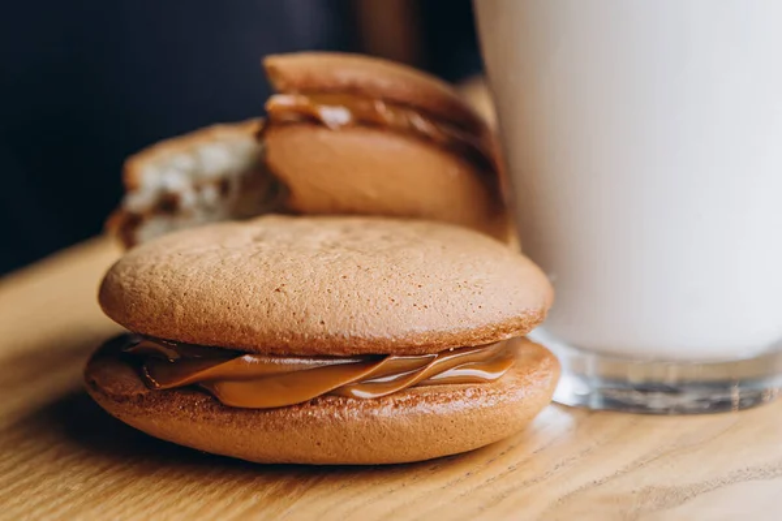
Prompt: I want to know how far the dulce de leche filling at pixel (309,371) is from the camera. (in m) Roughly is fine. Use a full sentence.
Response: In camera coordinates, the dulce de leche filling at pixel (309,371) has a depth of 0.23 metres.

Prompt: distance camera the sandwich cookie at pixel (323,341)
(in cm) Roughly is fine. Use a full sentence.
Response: In this image, the depth of the sandwich cookie at pixel (323,341) is roughly 23 centimetres.

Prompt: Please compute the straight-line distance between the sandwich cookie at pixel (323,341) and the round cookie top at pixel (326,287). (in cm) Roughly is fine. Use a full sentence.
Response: The segment joining the sandwich cookie at pixel (323,341) and the round cookie top at pixel (326,287) has a length of 1 centimetre.

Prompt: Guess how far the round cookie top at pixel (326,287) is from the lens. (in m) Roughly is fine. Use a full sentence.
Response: From the lens, the round cookie top at pixel (326,287) is about 0.23 metres away.

